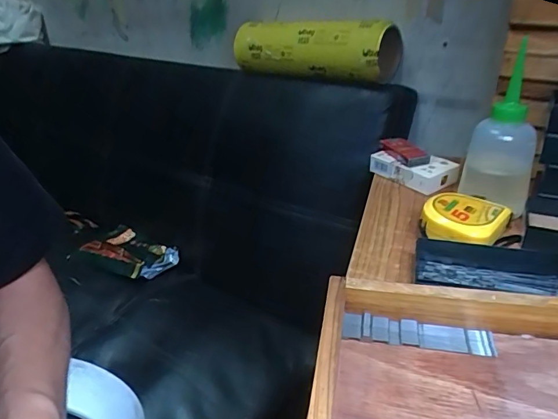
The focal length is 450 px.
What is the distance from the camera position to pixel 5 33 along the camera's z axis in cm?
165.2

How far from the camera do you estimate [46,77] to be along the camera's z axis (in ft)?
4.148

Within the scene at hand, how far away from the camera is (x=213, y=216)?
3.373 feet

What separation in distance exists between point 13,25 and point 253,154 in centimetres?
131.6

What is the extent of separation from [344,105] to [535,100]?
354 millimetres

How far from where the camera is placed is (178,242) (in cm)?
110.8

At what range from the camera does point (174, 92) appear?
1041 mm

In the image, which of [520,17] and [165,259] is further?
[165,259]

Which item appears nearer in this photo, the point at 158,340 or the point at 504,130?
the point at 504,130

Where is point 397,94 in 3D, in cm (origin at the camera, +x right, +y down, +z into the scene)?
(21.2, -20.7, 80.3)

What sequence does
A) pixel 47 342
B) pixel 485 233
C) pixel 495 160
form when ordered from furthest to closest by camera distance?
pixel 495 160
pixel 485 233
pixel 47 342

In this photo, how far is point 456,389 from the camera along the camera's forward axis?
27.9 cm

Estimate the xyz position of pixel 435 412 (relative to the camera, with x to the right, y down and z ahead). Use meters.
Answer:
(0.093, 0.121, 0.265)

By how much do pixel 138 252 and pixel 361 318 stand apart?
82.0cm

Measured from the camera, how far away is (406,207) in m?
0.497

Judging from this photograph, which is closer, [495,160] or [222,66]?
[495,160]

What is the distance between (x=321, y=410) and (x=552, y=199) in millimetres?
341

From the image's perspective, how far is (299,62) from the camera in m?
0.864

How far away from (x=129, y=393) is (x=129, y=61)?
958 mm

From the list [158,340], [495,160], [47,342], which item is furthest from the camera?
[158,340]

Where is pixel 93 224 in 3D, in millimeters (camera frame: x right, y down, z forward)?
(-514, 41, 1237)

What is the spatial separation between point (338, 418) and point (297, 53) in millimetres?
743

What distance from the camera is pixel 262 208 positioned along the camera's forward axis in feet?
3.019
